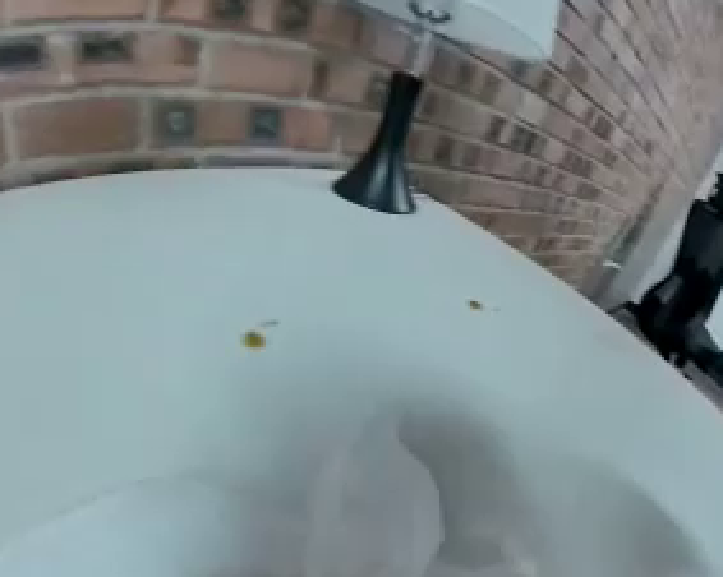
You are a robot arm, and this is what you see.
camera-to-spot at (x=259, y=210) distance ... 13.4 inches
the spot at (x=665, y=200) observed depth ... 73.5 inches
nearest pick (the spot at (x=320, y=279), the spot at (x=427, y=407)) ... the spot at (x=427, y=407)
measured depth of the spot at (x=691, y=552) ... 5.3 inches
